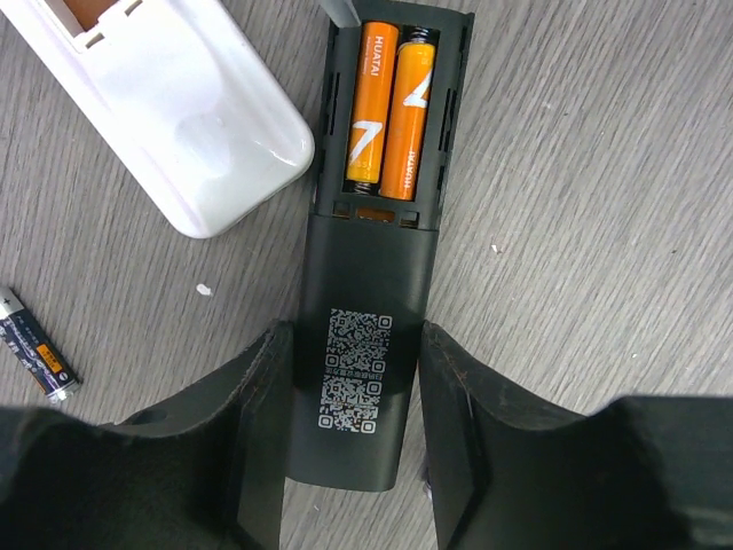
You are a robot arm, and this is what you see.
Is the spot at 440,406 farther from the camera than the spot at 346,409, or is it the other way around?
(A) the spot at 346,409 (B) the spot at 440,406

A

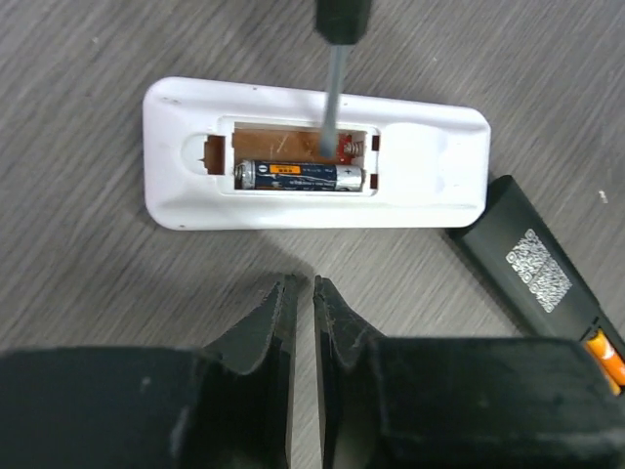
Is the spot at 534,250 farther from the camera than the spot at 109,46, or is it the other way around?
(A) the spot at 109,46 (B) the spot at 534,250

B

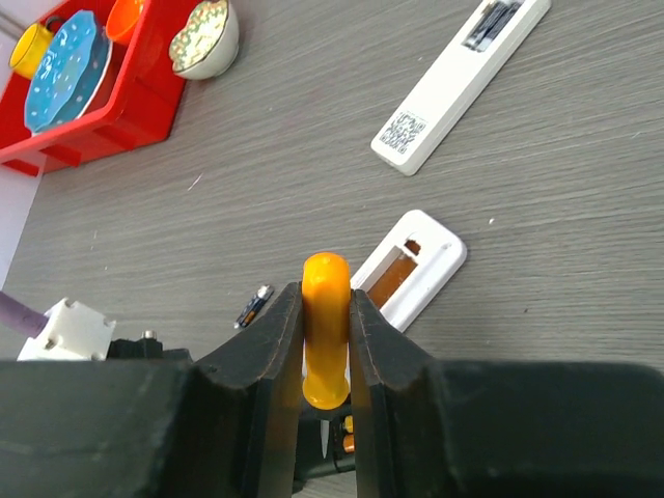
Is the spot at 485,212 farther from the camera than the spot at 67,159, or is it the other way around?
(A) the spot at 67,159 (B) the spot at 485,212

A

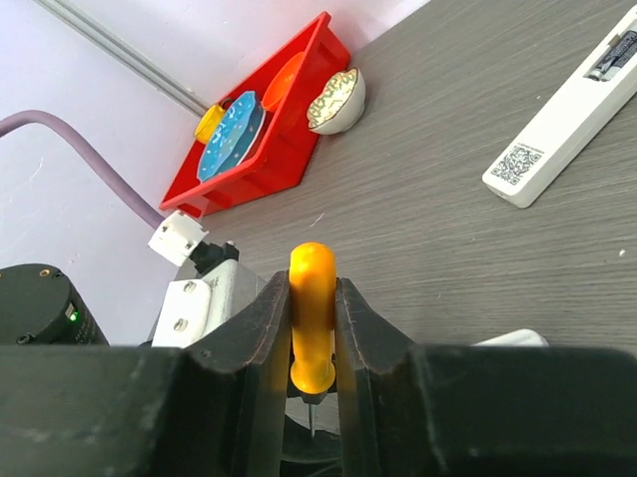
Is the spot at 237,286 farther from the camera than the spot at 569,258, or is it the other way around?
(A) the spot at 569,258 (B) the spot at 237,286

A

